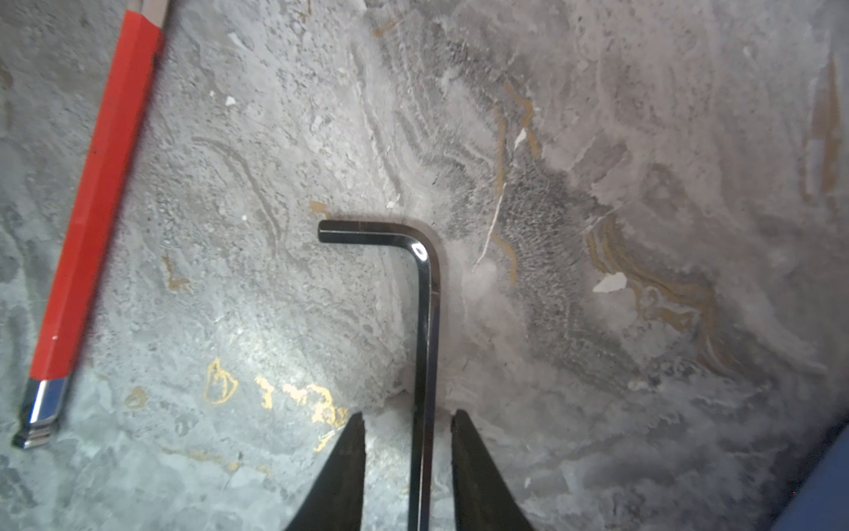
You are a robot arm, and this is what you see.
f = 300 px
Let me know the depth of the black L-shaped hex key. approx. 4.4 in
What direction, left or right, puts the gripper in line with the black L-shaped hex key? left
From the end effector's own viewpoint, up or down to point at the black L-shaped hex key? up
